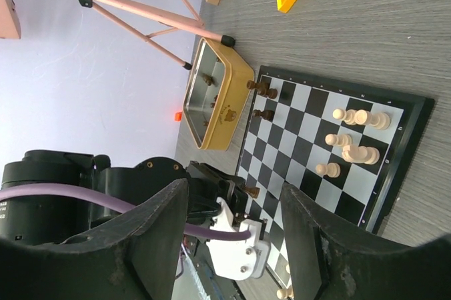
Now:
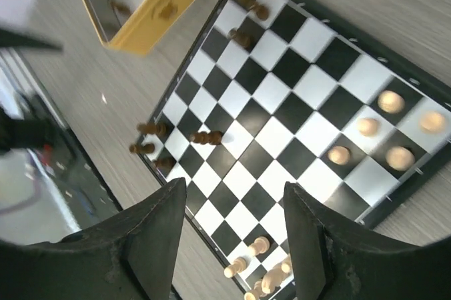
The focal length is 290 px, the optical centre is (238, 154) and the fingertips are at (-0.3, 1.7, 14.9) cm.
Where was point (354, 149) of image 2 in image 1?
[342, 162]
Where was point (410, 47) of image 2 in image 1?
[362, 74]
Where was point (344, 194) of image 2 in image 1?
[345, 201]
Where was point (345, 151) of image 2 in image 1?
[336, 166]
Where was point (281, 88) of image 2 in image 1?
[292, 136]
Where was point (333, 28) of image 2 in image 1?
[309, 84]
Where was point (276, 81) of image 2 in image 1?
[288, 133]
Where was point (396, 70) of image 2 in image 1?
[349, 93]
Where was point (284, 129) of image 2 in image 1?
[299, 164]
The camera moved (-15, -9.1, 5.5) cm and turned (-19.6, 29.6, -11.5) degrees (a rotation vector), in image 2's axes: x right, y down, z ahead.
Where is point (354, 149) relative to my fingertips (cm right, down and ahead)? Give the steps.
Match in image 1: (342, 162)
Lens distortion: small
Corrected for the turn = (342, 162) rotated by (19.6, -29.6, 11.5) degrees = (195, 66)
Shift in x = 195 - 354 = -159 px
Pixels from centre = 195 - 238 = -43 px
Depth = (focal length × move right - pixels from centre × move ahead) / shift = (290 × (-15) - (-43) × 5.5) / (-159) = (-4350 - (-236.5)) / (-159) = -4113.5 / (-159) = 25.9 cm
Right of the camera = (x - centre x) × depth / focal length = (354 - 238) × 25.9 / 290 = 10.4 cm
Down from the camera = (y - centre y) × depth / focal length = (149 - 154) × 25.9 / 290 = -0.4 cm
From the fingertips = (right, down, depth) - fingertips = (10.4, -0.4, 25.9) - (-0.3, 1.7, 14.9) = (10.7, -2.1, 11.0) cm
Between the fingers? no
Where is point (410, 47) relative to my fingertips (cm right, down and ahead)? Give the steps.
Match in image 1: (362, 74)
Lens distortion: small
Corrected for the turn = (362, 74) rotated by (19.6, -29.6, 11.5) degrees = (235, -21)
Shift in x = 235 - 410 = -175 px
Pixels from centre = 235 - 238 = -3 px
Depth = (focal length × move right - pixels from centre × move ahead) / shift = (290 × (-15) - (-3) × 5.5) / (-175) = (-4350 - (-16.5)) / (-175) = -4333.5 / (-175) = 24.8 cm
Right of the camera ≈ 15.0 cm
Down from the camera ≈ -9.3 cm
From the fingertips = (right, down, depth) - fingertips = (15.0, -9.3, 24.8) - (-0.3, 1.7, 14.9) = (15.3, -11.0, 9.9) cm
Between the fingers? no
